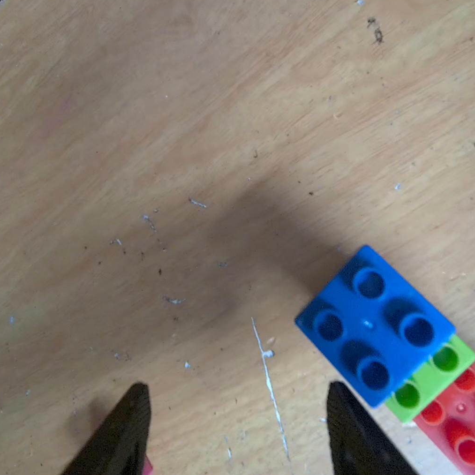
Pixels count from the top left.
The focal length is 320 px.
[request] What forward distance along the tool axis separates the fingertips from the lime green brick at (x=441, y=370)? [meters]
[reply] 0.006 m
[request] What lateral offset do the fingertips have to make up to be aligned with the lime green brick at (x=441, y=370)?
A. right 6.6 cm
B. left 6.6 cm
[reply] A.
